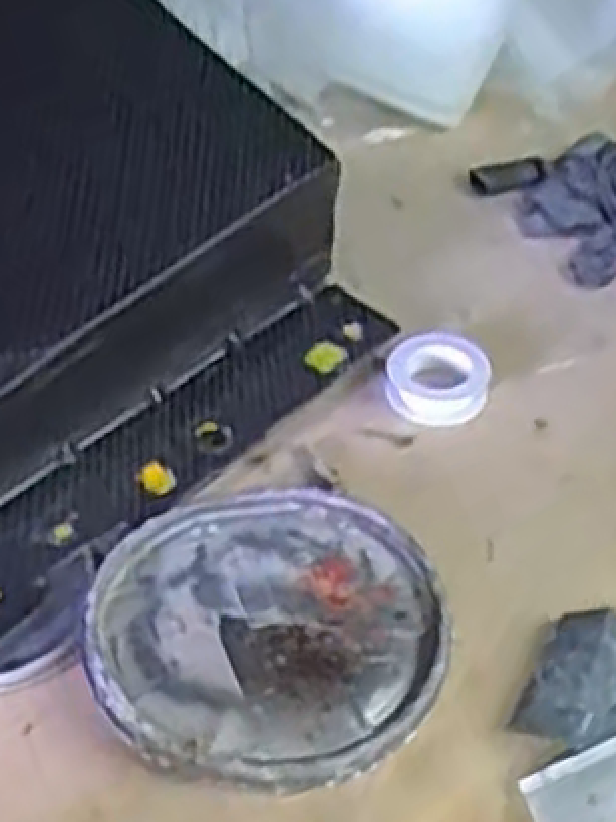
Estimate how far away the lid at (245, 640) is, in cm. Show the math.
Edge pixels: (82, 640), (450, 640)
Real span ≈ 15.6 cm
Span in pixels = 450 - 82 = 368 px
Focal length ≈ 1330 px
Depth = focal length · real span / span in pixels = 1330 · 15.6 / 368 = 56.4 cm
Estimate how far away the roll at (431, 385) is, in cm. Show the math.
Edge pixels: (383, 377), (492, 377)
Real span ≈ 5.6 cm
Span in pixels = 492 - 383 = 109 px
Depth = focal length · real span / span in pixels = 1330 · 5.6 / 109 = 68.3 cm
